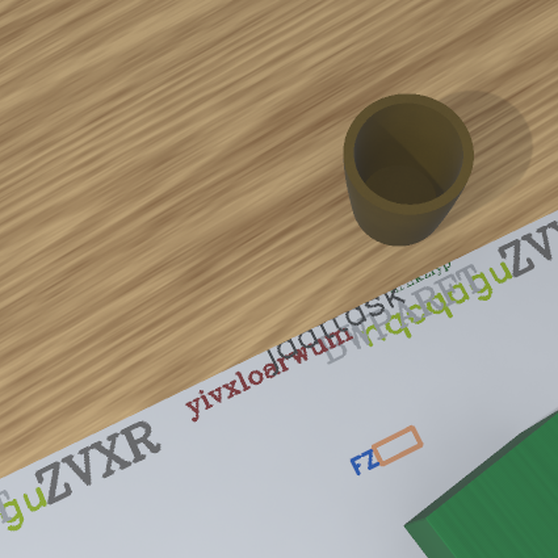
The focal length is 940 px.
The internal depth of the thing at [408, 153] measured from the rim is 5.1 cm.
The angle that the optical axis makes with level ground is 73 deg.
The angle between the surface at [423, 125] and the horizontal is 86 deg.
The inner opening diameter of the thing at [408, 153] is 4.3 cm.
